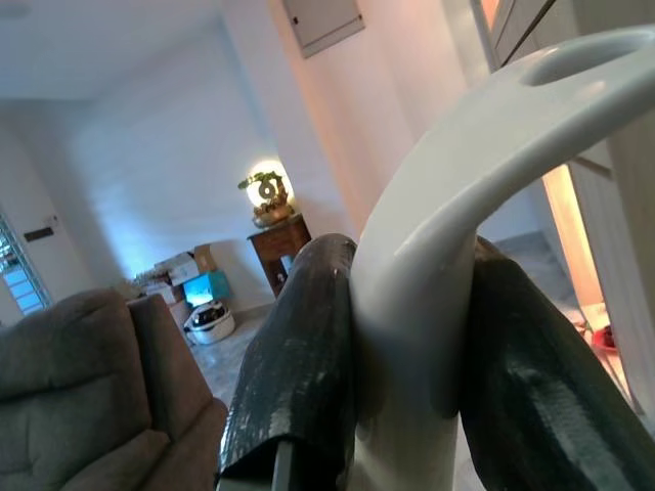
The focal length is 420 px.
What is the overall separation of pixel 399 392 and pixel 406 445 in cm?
1.5

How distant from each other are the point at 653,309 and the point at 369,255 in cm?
100.0

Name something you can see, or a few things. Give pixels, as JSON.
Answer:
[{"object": "looped grip", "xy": [441, 256]}]

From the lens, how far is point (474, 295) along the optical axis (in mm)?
67

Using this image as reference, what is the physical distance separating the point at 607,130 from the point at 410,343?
1.70 inches

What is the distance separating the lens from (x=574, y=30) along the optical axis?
0.789 metres

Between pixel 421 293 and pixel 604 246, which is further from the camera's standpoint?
pixel 604 246

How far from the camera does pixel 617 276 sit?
0.954m

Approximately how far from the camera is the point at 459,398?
7.0cm

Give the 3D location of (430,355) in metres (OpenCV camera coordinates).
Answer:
(0.016, 0.018, 0.065)

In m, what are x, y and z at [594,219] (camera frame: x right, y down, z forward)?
(0.644, -0.045, 0.998)

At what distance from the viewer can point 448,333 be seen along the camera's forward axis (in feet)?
0.208

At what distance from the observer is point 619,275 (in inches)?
36.94

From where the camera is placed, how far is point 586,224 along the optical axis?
3.464 ft

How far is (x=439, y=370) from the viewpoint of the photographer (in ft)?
0.220
